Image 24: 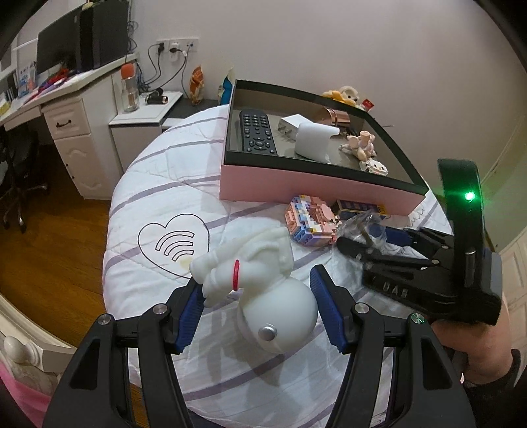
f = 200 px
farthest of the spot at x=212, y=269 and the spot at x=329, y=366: The spot at x=329, y=366
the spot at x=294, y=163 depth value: 179 mm
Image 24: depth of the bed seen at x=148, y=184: 195 mm
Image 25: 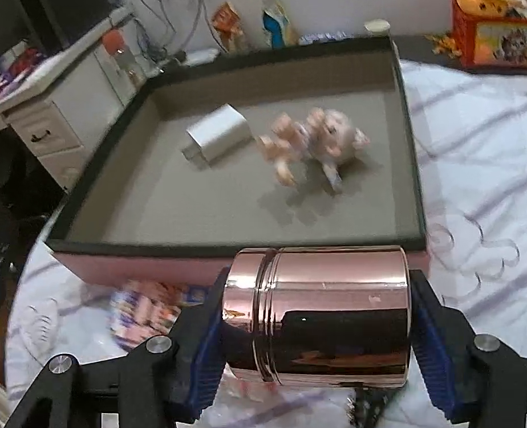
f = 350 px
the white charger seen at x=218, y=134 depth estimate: 314 mm
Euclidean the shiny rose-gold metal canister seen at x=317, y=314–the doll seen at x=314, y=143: 171 mm
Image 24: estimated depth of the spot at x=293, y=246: 187 mm
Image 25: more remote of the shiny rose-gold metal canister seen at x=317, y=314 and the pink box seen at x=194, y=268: The pink box
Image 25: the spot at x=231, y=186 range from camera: 299 mm
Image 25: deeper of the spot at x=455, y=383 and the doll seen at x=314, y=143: The doll seen at x=314, y=143
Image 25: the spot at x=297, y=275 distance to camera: 99 mm
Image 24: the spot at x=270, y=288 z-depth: 87 mm
